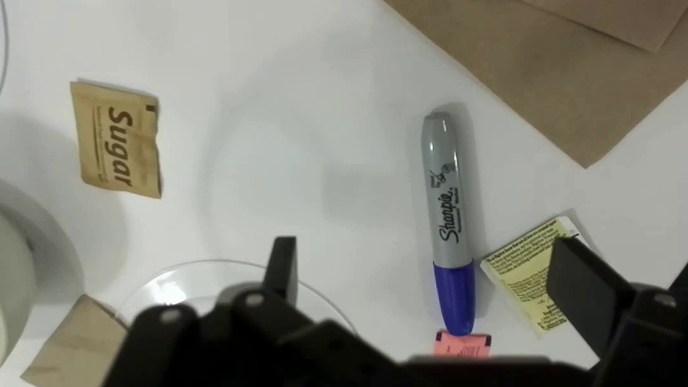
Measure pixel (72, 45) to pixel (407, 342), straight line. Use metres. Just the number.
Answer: 0.265
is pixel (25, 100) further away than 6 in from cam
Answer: Yes.
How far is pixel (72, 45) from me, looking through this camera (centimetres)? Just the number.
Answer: 24.7
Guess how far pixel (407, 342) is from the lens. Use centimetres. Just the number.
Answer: 30.9
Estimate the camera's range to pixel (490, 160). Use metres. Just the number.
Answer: 0.254
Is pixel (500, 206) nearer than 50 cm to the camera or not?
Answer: Yes.
